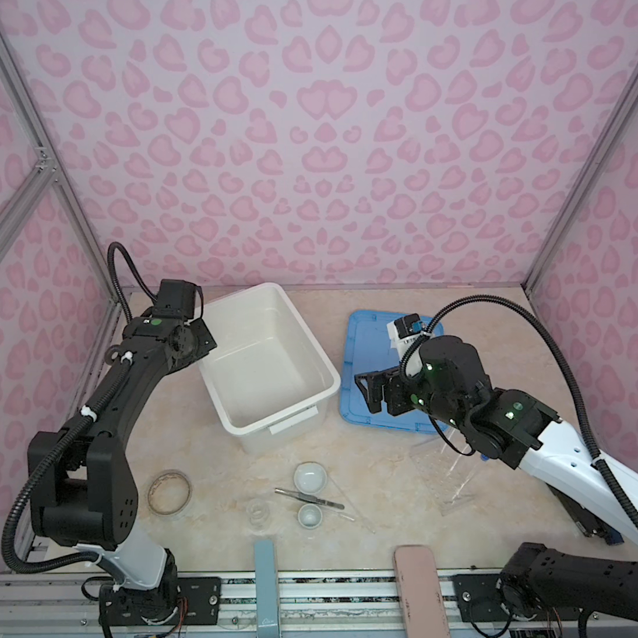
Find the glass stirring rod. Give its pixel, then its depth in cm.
(338, 486), 88.0 cm
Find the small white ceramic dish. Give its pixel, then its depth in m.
(310, 515), 0.832 m
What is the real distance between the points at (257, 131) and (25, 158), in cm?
48.0
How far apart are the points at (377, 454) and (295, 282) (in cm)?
54.9
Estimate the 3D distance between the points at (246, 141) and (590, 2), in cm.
67.2
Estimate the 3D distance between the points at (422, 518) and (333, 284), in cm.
66.5
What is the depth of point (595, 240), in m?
1.00
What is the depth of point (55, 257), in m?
1.00
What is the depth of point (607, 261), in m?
0.98
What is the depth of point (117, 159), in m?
0.97
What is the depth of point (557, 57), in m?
0.83
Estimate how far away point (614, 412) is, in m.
0.96
